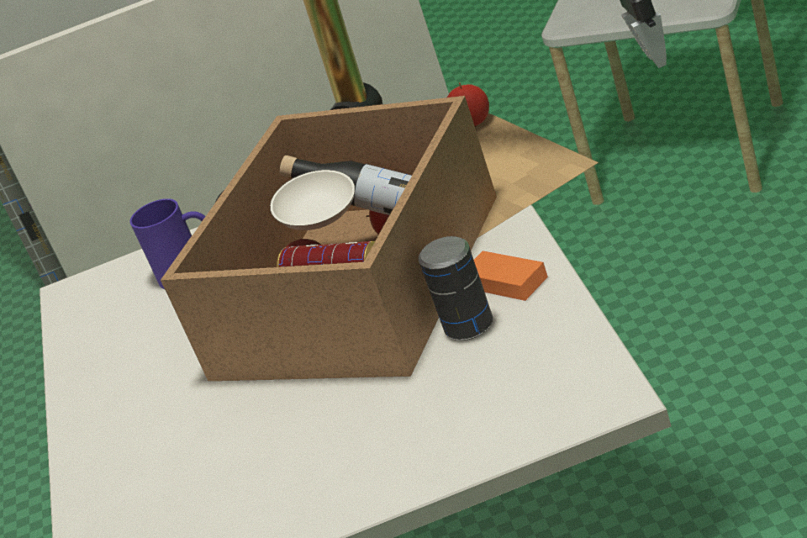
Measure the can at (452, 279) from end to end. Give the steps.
Physical size ~ 13.3 cm
Endpoints: (439, 239), (472, 338)
Size in pixels = sqrt((472 - 439)**2 + (338 - 239)**2) = 104 px
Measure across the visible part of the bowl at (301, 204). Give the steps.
Physical size ~ 11.5 cm
Endpoints: (273, 214), (353, 187)
Size in pixels = sqrt((353 - 273)**2 + (214 - 187)**2) = 84 px
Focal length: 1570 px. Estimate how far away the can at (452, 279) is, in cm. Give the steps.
Depth = focal length * physical size / size in pixels = 1570 * 13.3 / 104 = 200.8 cm
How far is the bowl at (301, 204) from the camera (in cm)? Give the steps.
Depth = focal length * physical size / size in pixels = 1570 * 11.5 / 84 = 214.9 cm
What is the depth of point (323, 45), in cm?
226.6
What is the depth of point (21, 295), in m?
4.263
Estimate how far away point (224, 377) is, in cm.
208.6
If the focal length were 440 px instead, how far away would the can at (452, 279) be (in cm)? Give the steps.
Depth = focal length * physical size / size in pixels = 440 * 13.3 / 104 = 56.3 cm
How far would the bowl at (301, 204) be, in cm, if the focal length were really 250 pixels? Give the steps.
Depth = focal length * physical size / size in pixels = 250 * 11.5 / 84 = 34.2 cm
